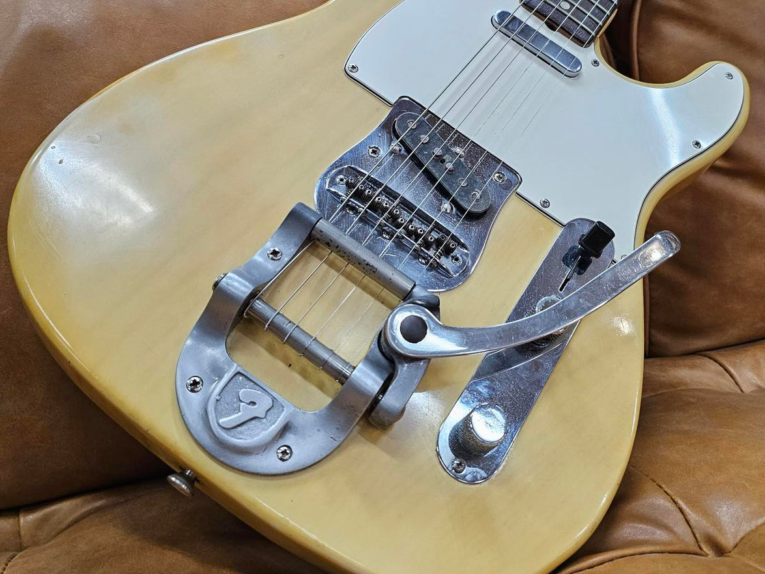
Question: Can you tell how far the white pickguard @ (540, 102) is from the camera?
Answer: 697 millimeters.

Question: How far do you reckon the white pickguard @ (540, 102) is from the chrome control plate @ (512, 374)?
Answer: 186 millimeters.

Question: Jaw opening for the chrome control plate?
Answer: 36 millimeters.

